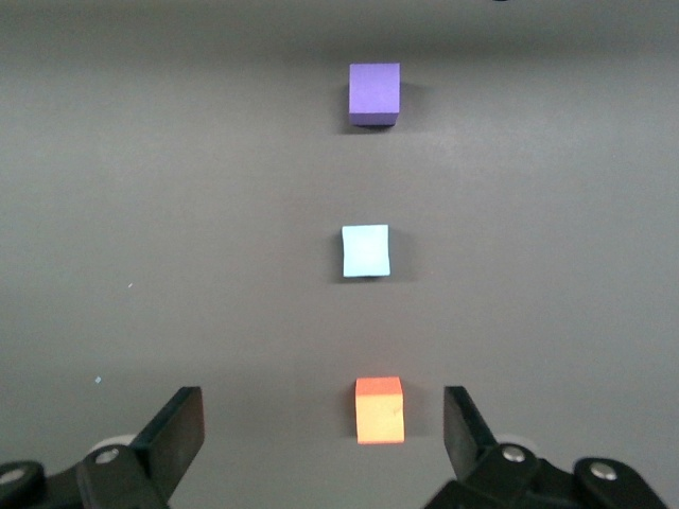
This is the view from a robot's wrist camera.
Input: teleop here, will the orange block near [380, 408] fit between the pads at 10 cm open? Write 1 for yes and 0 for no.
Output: 1
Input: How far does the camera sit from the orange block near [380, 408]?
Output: about 53 cm
